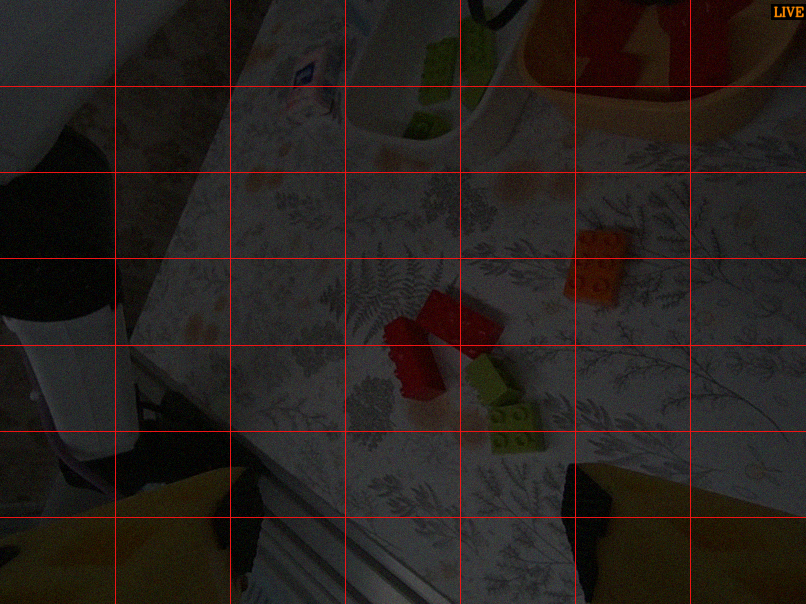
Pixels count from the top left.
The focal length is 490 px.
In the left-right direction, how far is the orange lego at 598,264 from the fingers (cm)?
right by 12.6

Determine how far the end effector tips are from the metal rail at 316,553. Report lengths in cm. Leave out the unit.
37.8

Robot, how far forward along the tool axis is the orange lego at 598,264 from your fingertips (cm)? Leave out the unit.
23.0

